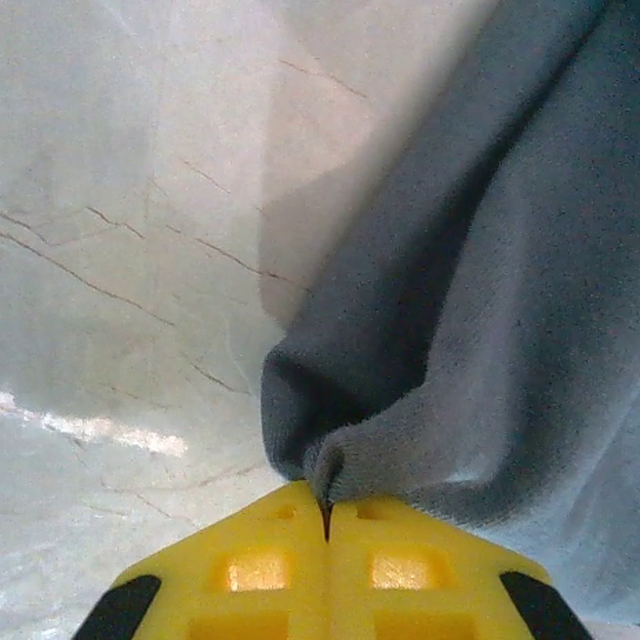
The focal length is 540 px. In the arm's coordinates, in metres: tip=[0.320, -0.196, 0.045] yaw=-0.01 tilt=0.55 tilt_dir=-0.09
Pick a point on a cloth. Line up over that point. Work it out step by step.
Cloth: at (528, 349)
Going straight down, the gripper lands at: (281, 455)
Gap right in the image: about 0.053 m
Gap up in the image: about 0.014 m
Image right, in the arm's axes = (cos(yaw), sin(yaw)) = (cos(-0.01), sin(-0.01)) = (1.000, -0.010)
Image up, in the arm's axes = (-sin(yaw), cos(yaw)) = (0.010, 1.000)
Move = gap right * image right + gap up * image up = 0.053 * (1.000, -0.010) + 0.014 * (0.010, 1.000) = (0.053, 0.013) m
Target = tip + move = (0.320, -0.196) + (0.053, 0.013) = (0.373, -0.183) m
Length of the move = sqrt(0.053^2 + 0.013^2) = 0.055 m
Lined up to begin with (within 0.02 m)? 0.055 >= 0.02, so no
